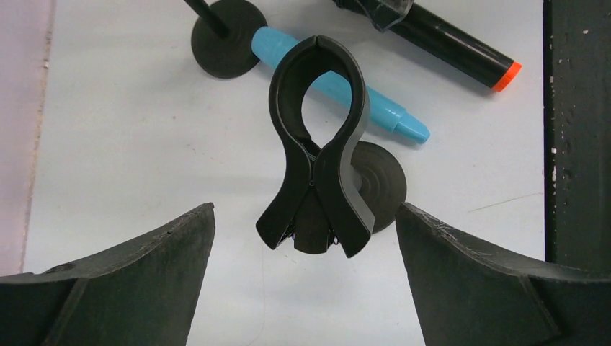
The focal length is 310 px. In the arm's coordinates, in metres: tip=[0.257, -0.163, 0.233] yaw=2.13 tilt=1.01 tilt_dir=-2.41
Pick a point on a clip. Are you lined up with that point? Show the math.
Clip: pixel (344, 178)
Spot straight below the gripper: (304, 213)
Offset right in the image ~ 0.020 m
Offset up in the image ~ 0.016 m
Image right, in the arm's axes = (cos(yaw), sin(yaw)) = (cos(2.13), sin(2.13)) = (-0.531, 0.848)
Image up, in the arm's axes = (-sin(yaw), cos(yaw)) = (-0.848, -0.531)
Move = offset right * image right + offset up * image up = 0.020 * (-0.531, 0.848) + 0.016 * (-0.848, -0.531) = (-0.024, 0.008) m
Goal = tip + move = (0.257, -0.163) + (-0.024, 0.008) = (0.233, -0.155) m
Length of the move = sqrt((-0.024)**2 + 0.008**2) = 0.025 m
Lined up (within 0.02 m)? 0.025 >= 0.02, so no
